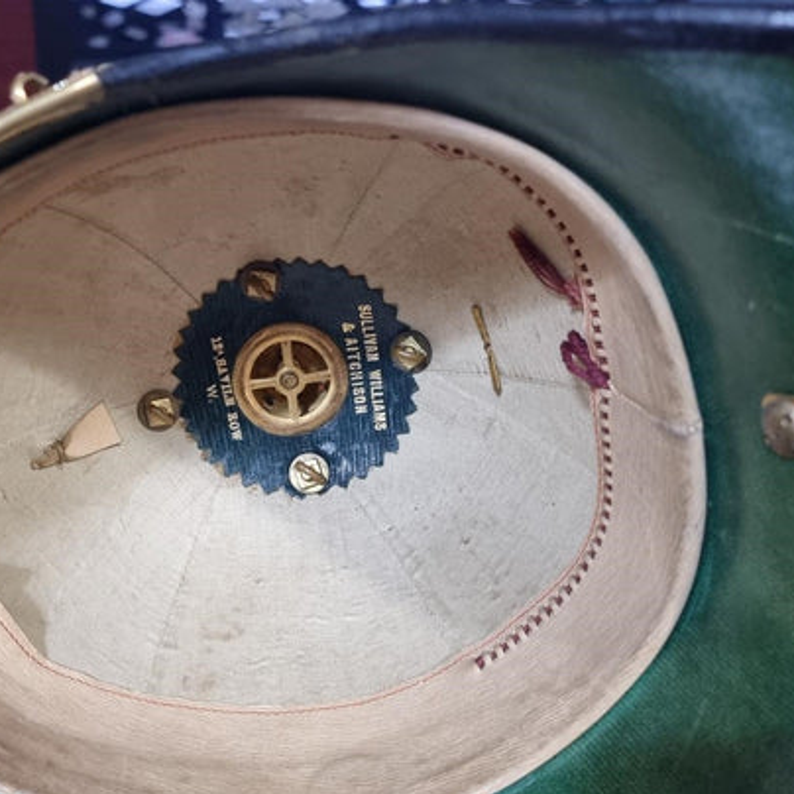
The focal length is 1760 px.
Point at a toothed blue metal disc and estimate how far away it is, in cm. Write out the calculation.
Position in the image: (348, 335)
Endpoints: (177, 384), (411, 376)
Span in pixels = sqrt((411 - 177)**2 + (384 - 376)**2) = 234 px
Physical span ~ 6.2 cm
Distance from the camera = focal length * physical span / span in pixels = 1760 * 6.2 / 234 = 46.6 cm
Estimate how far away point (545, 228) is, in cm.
42.6
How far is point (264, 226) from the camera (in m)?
0.449
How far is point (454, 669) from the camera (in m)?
0.450
